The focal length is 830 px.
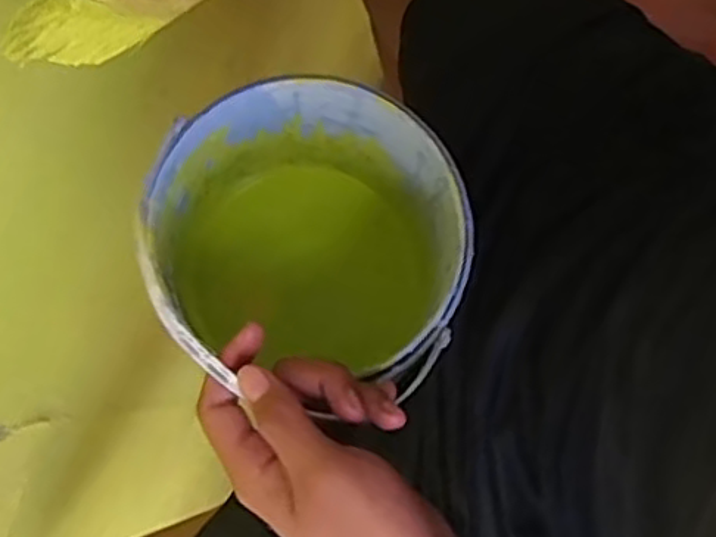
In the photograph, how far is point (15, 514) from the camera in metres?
0.737

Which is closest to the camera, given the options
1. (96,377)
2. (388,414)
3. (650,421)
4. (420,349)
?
(650,421)

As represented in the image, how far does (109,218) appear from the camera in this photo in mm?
778

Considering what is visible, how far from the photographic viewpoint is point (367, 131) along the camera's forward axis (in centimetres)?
53.1

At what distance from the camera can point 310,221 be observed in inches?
25.05

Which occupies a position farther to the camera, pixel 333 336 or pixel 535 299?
pixel 333 336

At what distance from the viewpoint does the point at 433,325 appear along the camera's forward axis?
45.6 centimetres

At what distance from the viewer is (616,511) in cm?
36.2

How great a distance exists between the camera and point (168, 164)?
467 mm

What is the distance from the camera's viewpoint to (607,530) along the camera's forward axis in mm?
368

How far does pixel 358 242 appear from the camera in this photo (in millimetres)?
640

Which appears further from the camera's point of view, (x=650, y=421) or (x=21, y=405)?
(x=21, y=405)

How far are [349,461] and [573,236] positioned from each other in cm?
20.1

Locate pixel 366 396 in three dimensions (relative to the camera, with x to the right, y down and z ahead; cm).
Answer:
(0.4, 6.1, 40.4)

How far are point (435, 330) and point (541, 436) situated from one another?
0.077m

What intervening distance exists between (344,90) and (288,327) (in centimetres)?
22.4

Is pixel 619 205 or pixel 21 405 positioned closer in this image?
pixel 619 205

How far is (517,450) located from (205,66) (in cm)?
55.0

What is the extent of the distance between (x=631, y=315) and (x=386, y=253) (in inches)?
10.95

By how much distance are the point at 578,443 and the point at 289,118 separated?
267 mm

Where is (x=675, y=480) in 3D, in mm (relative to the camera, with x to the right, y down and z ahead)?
(121, 80, 322)

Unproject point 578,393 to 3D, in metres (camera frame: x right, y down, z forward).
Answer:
(0.108, 0.061, 0.413)

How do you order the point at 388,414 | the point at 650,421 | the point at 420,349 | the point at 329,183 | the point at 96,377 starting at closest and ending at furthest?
the point at 650,421 < the point at 388,414 < the point at 420,349 < the point at 329,183 < the point at 96,377
